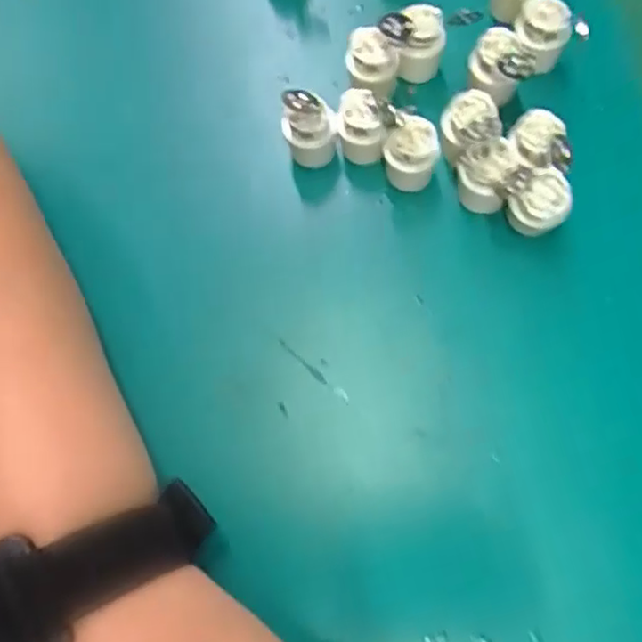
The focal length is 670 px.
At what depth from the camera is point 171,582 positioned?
19.3cm

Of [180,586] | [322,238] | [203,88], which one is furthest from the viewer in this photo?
[322,238]

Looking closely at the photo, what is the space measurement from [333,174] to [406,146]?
0.133ft

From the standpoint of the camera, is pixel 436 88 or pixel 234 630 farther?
pixel 436 88

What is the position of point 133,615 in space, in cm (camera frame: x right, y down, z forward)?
(-5.0, 7.9, 17.9)

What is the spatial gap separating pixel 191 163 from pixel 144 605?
21.19 inches

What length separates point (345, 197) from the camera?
0.588m

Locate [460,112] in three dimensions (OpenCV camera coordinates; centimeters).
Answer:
(5.4, -8.1, 25.9)

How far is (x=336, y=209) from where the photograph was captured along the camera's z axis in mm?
600

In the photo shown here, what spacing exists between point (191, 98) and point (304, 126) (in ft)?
1.212

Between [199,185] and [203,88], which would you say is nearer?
[203,88]

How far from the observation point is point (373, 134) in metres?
0.264

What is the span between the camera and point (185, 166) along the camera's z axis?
0.668m

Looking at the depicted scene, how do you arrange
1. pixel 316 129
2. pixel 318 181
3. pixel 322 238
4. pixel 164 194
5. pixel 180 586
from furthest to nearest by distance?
pixel 164 194 > pixel 322 238 > pixel 318 181 > pixel 316 129 > pixel 180 586

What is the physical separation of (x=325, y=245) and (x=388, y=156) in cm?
36.6

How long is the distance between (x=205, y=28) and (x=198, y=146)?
0.519 ft

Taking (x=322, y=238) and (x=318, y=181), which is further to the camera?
(x=322, y=238)

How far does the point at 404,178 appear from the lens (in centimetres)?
26.9

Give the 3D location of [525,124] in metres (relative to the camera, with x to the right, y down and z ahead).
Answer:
(0.078, -0.075, 0.254)

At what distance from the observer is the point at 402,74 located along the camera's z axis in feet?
0.945

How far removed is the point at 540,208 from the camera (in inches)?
9.66

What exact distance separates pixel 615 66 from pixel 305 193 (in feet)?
0.492

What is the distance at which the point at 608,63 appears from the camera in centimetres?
29.6
